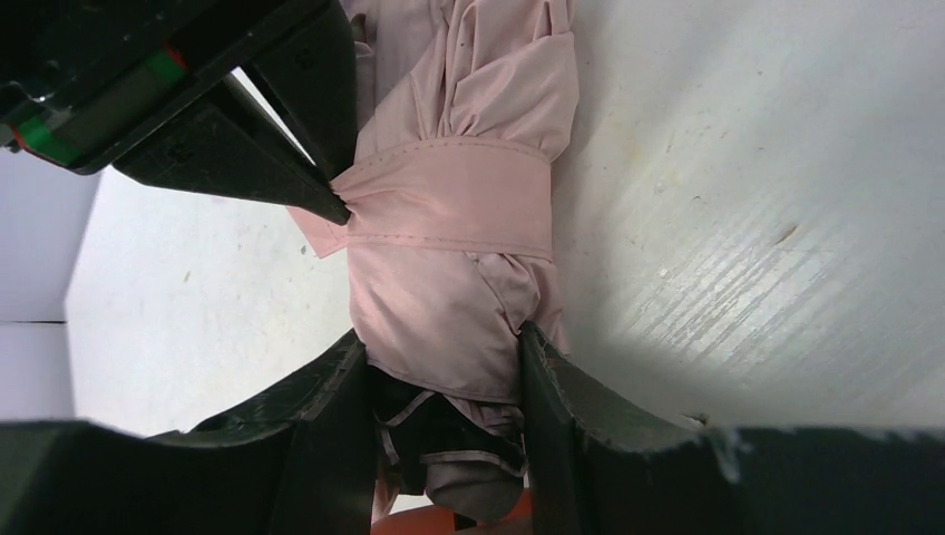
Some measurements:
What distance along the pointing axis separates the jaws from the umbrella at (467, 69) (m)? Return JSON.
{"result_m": 0.047}

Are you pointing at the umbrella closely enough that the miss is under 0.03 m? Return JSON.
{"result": false}

